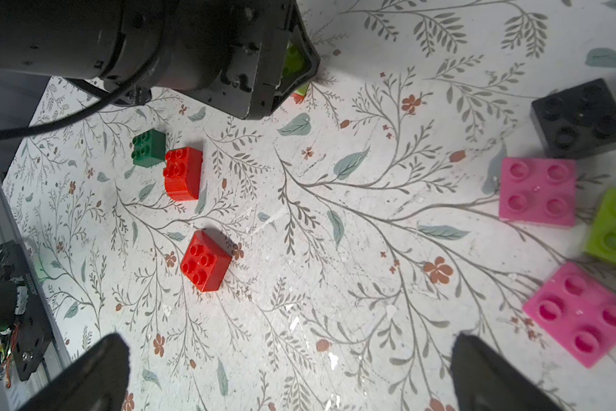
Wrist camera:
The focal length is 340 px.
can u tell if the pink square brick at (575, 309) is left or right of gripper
Should be right.
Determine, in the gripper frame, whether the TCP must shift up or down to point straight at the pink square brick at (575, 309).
Go down.
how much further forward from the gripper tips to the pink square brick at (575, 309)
Roughly 49 millimeters ahead of the tips.
